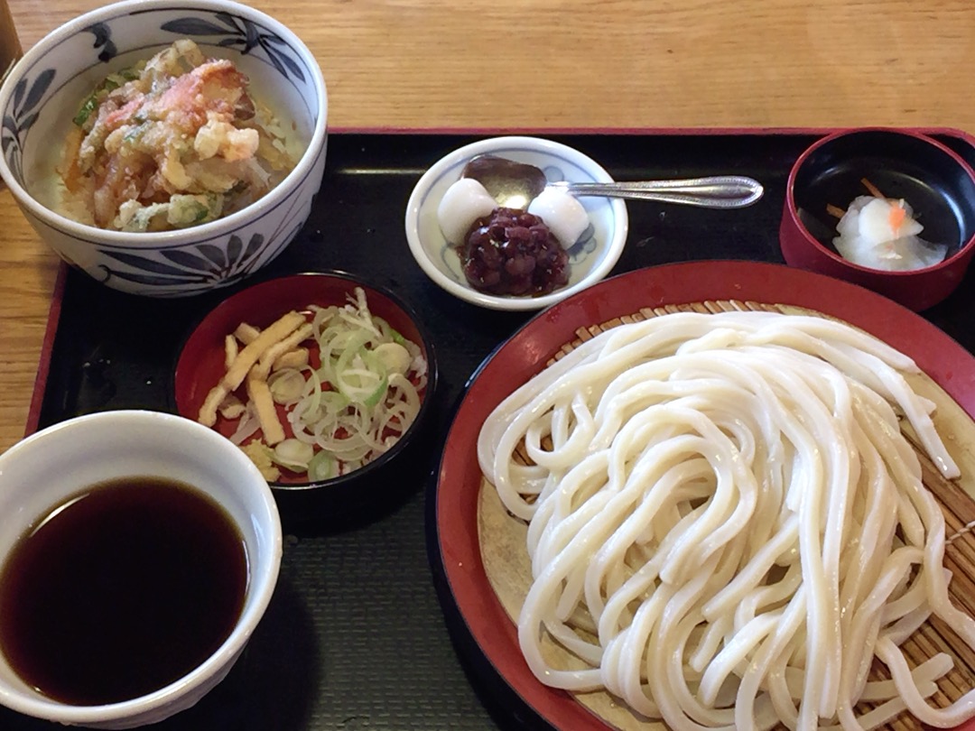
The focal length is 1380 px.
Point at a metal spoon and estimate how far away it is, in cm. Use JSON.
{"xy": [686, 190], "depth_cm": 57.0}
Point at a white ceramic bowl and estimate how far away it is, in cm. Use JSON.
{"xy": [556, 170], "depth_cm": 58.1}
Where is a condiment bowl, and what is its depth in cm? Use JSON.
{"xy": [264, 312], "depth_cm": 53.8}
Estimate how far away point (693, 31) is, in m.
0.647
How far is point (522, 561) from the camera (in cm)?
47.6
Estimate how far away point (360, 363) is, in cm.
52.1
